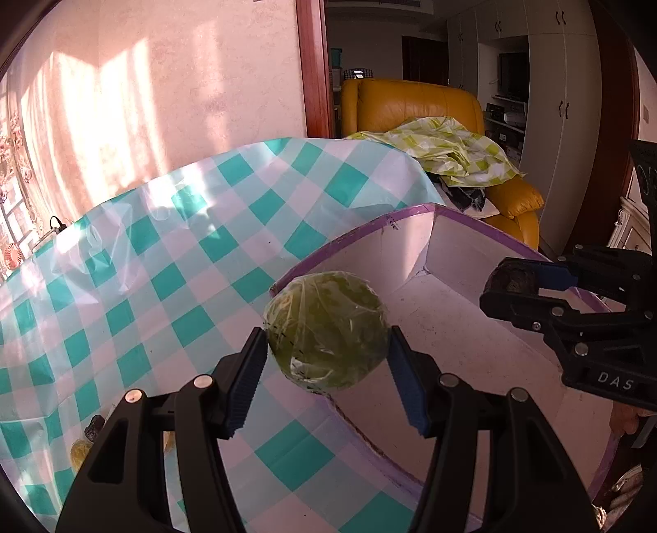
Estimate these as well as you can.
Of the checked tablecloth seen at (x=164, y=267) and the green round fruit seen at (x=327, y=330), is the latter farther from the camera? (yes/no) no
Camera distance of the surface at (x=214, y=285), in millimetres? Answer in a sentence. The camera is separated from the surface at (x=214, y=285) by 366 mm.
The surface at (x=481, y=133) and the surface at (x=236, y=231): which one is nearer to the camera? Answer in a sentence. Measured from the camera, the closer of the surface at (x=481, y=133) and the surface at (x=236, y=231) is the surface at (x=236, y=231).
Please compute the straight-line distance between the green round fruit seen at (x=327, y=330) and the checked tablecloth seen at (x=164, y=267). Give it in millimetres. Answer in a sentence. The distance of the green round fruit seen at (x=327, y=330) from the checked tablecloth seen at (x=164, y=267) is about 400 mm.
